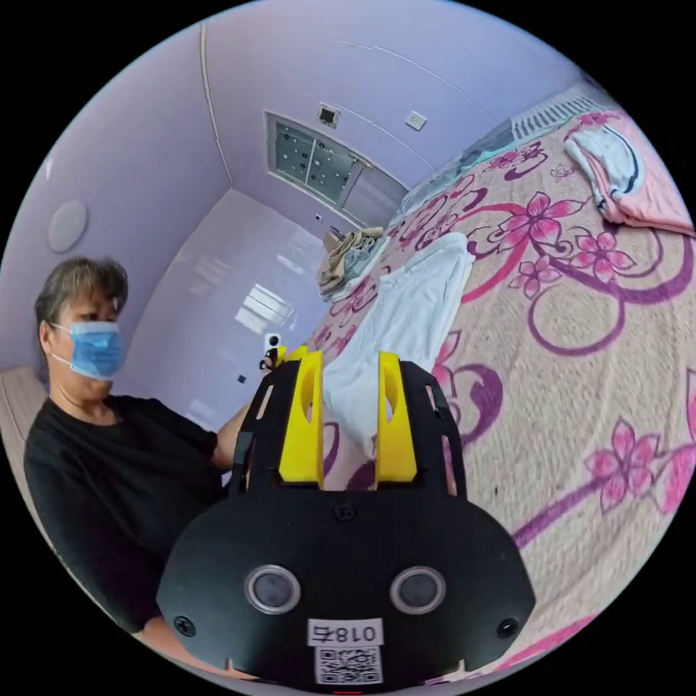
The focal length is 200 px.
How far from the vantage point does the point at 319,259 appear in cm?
272.4

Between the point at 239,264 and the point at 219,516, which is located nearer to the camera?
the point at 219,516

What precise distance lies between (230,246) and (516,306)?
3.110 meters

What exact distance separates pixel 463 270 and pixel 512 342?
6.41 inches

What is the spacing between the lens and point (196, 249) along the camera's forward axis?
7.023ft

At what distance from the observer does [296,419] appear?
76 millimetres

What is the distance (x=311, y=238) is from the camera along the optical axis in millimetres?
2625

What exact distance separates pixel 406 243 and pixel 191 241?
305.5cm

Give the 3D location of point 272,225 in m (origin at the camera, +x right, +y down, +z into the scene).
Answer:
(-1.059, -1.803, 2.425)

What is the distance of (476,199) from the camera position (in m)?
0.329

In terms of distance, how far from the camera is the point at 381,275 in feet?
2.140

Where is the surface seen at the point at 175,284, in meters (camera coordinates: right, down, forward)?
(-2.357, -0.946, 2.112)

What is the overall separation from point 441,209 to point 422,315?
44.8cm

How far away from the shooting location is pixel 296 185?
1701 mm

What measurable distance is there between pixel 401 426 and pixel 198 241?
334.1 cm

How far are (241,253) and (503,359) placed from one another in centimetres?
304.0

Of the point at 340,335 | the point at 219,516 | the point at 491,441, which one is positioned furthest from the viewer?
the point at 340,335

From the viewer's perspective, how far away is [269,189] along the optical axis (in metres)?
1.922

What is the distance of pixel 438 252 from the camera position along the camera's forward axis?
32.7 cm

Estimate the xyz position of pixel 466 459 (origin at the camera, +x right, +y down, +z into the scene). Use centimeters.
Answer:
(10.0, 8.8, 14.1)

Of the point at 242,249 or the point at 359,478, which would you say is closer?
the point at 359,478

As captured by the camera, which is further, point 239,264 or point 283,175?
point 239,264

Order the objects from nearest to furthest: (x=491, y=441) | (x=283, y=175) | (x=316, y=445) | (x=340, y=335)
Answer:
(x=316, y=445) → (x=491, y=441) → (x=340, y=335) → (x=283, y=175)
